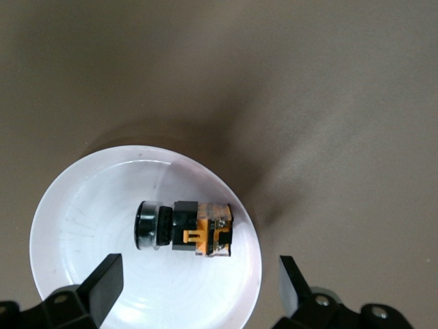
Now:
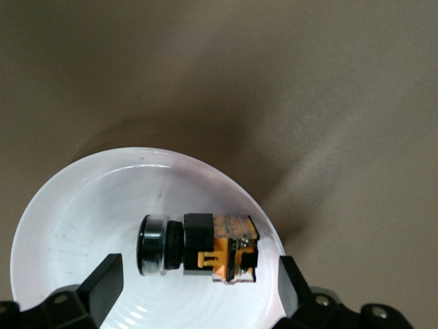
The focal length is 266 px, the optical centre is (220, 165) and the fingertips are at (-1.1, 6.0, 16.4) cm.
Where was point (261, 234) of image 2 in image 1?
[236, 218]
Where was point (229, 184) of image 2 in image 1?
[213, 177]
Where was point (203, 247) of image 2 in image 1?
[188, 226]
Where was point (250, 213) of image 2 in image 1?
[229, 202]
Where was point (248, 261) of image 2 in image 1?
[224, 238]
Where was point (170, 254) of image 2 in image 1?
[161, 232]
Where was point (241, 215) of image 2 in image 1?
[222, 203]
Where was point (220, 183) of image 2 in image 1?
[205, 177]
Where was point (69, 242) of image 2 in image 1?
[78, 225]
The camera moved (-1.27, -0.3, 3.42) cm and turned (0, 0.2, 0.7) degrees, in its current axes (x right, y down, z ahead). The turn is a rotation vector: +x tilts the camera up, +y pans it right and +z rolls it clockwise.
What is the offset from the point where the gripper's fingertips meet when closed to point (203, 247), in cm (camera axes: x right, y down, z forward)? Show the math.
Same point in image 1: (188, 226)
Lens distortion: small
With the camera's turn undone = (188, 226) rotated by (0, -0.2, -0.7) degrees = (188, 226)
Shift in y = 226 - 247 = -21 px
Pixels from centre = 226 - 165 = 61 px
Depth = (focal length × move down - pixels from centre × move ahead) / shift = (266 × (-0.3) - 61 × 3.42) / (-21) = (-79.8 - 208.62) / (-21) = -288.42 / (-21) = 13.7 cm
Right of the camera = (x - centre x) × depth / focal length = (203 - 220) × 13.7 / 266 = -0.9 cm
Down from the camera = (y - centre y) × depth / focal length = (247 - 165) × 13.7 / 266 = 4.2 cm
Offset = (right, down, depth) - fingertips = (-0.9, 4.2, 13.7) - (-1.1, 6.0, 16.4) = (0.2, -1.8, -2.7) cm
Between the fingers? no
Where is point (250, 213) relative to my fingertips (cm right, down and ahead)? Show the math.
Same point in image 1: (229, 202)
Lens distortion: small
With the camera's turn undone = (229, 202) rotated by (0, -0.2, -0.7) degrees = (229, 202)
Shift in x = 229 - 250 = -21 px
Pixels from centre = 229 - 220 = 9 px
Depth = (focal length × move right - pixels from centre × move ahead) / shift = (266 × (-1.27) - 9 × 3.42) / (-21) = (-337.82 - 30.78) / (-21) = -368.6 / (-21) = 17.6 cm
Right of the camera = (x - centre x) × depth / focal length = (250 - 220) × 17.6 / 266 = 2.0 cm
Down from the camera = (y - centre y) × depth / focal length = (213 - 165) × 17.6 / 266 = 3.2 cm
Offset = (right, down, depth) - fingertips = (2.0, 3.2, 17.6) - (-1.1, 6.0, 16.4) = (3.1, -2.8, 1.2) cm
Between the fingers? no
